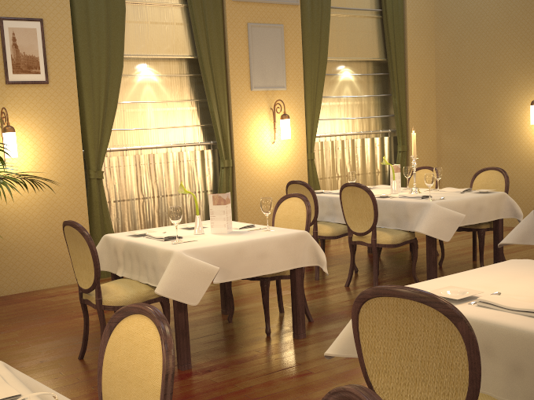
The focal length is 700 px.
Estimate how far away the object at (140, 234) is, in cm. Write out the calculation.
Opposite edges: (131, 236), (149, 229)
True size ≈ 13.7 cm
Apparent size = √((149 - 131)² + (236 - 229)²) = 19 px
Distance from the camera = focal length · true size / apparent size = 700 · 13.7 / 19 = 504.7 cm
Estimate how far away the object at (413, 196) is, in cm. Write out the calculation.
Opposite edges: (398, 195), (432, 197)
True size ≈ 31.3 cm
Apparent size = √((432 - 398)² + (197 - 195)²) = 34 px
Distance from the camera = focal length · true size / apparent size = 700 · 31.3 / 34 = 644.4 cm
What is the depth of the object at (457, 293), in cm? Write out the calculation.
Opposite edges: (433, 291), (478, 296)
True size ≈ 17.3 cm
Apparent size = √((478 - 433)² + (296 - 291)²) = 45 px
Distance from the camera = focal length · true size / apparent size = 700 · 17.3 / 45 = 269.1 cm
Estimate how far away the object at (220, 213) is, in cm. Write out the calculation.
Opposite edges: (220, 193), (221, 234)
True size ≈ 27.9 cm
Apparent size = √((221 - 220)² + (234 - 193)²) = 41 px
Distance from the camera = focal length · true size / apparent size = 700 · 27.9 / 41 = 476.3 cm
